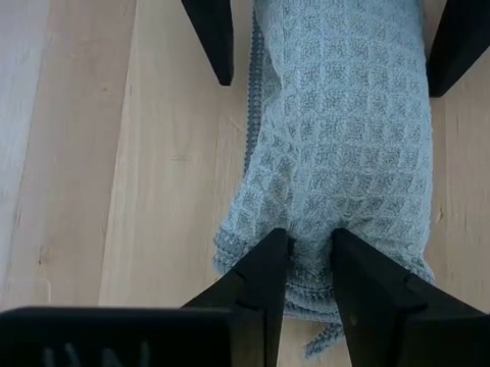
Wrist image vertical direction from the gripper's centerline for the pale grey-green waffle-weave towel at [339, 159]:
up
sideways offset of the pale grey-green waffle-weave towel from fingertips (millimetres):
right 7
